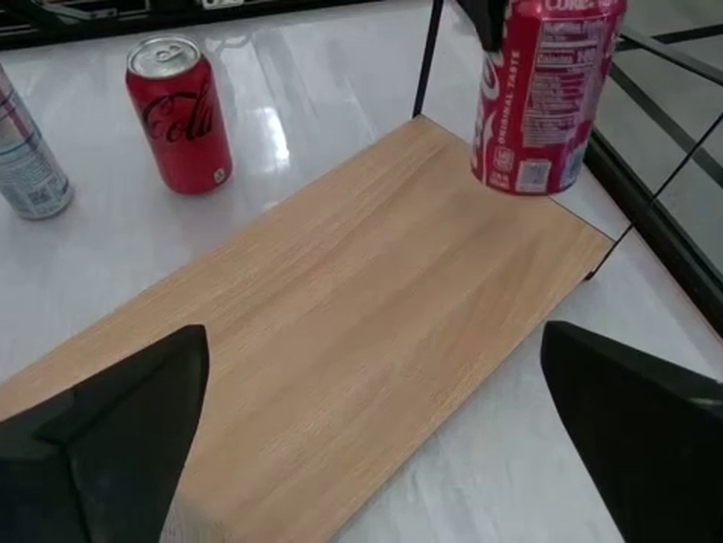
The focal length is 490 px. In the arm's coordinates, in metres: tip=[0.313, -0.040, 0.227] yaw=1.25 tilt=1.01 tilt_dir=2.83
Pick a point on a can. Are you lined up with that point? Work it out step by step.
Can: at (543, 91)
Spot straight below the gripper: (349, 522)
Gap right in the picture: about 0.105 m
Gap up in the picture: about 0.187 m
Picture right, in the arm's axes = (cos(yaw), sin(yaw)) = (cos(1.25), sin(1.25)) = (0.315, 0.949)
Picture up, in the arm's axes = (-sin(yaw), cos(yaw)) = (-0.949, 0.315)
Move = gap right * picture right + gap up * picture up = 0.105 * (0.315, 0.949) + 0.187 * (-0.949, 0.315) = (-0.144, 0.159) m
Goal = tip + move = (0.313, -0.040) + (-0.144, 0.159) = (0.169, 0.119) m
Length of the move = sqrt((-0.144)^2 + 0.159^2) = 0.215 m
Lined up (within 0.02 m)? 0.215 >= 0.02, so no
